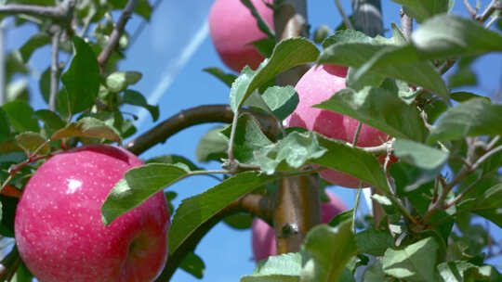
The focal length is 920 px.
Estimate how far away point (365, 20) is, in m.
0.77
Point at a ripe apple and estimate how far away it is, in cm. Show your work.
Pixel: (328, 119)
Endpoints: (309, 70), (358, 185)
Size in the image = sqrt((358 - 309)**2 + (185 - 70)**2) = 125 px
True size ~ 8.0 cm
Depth = focal length * true size / size in the image = 920 * 8.0 / 125 = 58.9 cm
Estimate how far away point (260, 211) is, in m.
0.82
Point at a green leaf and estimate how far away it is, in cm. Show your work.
Pixel: (211, 204)
Endpoints: (169, 233), (258, 173)
Size in the image = sqrt((258 - 169)**2 + (233 - 173)**2) = 107 px
True size ~ 6.7 cm
Depth = focal length * true size / size in the image = 920 * 6.7 / 107 = 57.6 cm
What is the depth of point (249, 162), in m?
0.53
